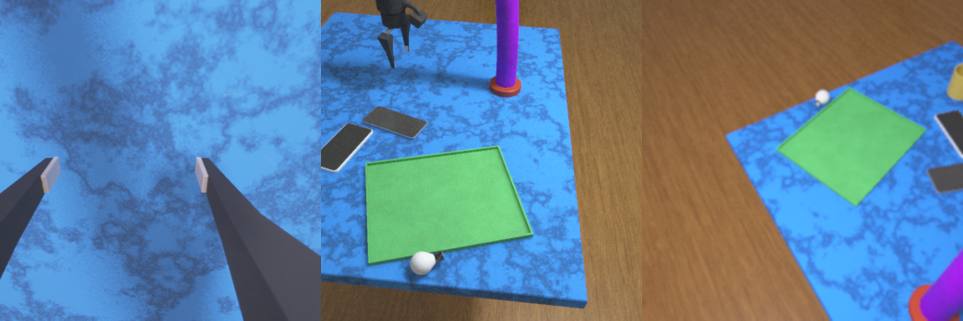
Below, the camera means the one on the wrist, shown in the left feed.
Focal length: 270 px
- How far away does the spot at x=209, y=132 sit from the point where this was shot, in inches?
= 8.1
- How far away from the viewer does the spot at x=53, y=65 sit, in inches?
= 7.3
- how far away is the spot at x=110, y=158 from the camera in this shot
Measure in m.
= 0.217
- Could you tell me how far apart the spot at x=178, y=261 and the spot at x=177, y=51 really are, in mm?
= 197
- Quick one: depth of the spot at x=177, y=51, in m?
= 0.179
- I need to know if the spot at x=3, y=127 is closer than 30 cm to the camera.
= yes
